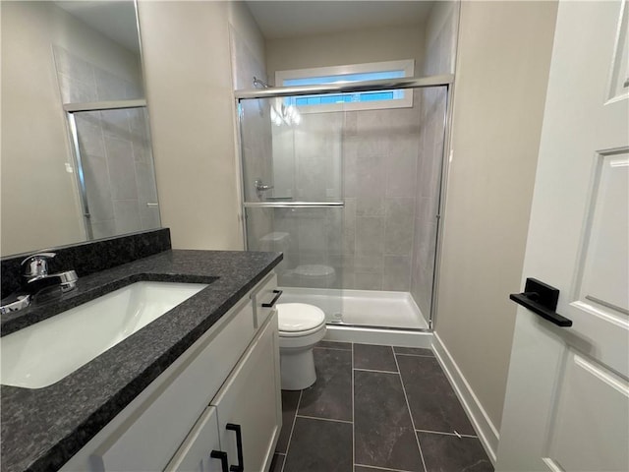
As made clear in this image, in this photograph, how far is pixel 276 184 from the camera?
2.38 meters

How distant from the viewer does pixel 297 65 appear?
2.55m

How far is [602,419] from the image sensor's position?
0.53 m

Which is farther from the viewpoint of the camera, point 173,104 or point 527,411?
point 173,104

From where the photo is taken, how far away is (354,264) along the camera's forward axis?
9.24ft

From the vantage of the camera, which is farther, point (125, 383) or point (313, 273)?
point (313, 273)

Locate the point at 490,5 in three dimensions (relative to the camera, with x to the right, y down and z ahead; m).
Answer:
(0.84, -1.10, 1.20)

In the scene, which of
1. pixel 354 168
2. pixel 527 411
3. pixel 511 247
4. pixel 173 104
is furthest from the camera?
pixel 354 168

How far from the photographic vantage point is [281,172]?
242 centimetres

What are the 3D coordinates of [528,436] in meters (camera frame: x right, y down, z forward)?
(0.61, 0.57, 0.73)

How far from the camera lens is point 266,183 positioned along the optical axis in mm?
2330

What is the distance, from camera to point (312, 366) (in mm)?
1586

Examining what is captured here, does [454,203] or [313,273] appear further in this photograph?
[313,273]

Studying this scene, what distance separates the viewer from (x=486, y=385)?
1201 mm

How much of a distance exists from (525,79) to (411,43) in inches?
72.9

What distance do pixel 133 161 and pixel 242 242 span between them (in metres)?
1.12

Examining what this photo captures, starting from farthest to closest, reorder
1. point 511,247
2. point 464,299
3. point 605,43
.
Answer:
point 464,299
point 511,247
point 605,43

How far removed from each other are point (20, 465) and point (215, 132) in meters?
1.69

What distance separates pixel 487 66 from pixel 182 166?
1.59 m

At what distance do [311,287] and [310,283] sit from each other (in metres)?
0.04

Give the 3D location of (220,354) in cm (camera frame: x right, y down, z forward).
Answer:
(-24, 30, 64)

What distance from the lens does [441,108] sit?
1889 millimetres

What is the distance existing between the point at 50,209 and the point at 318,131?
79.7 inches
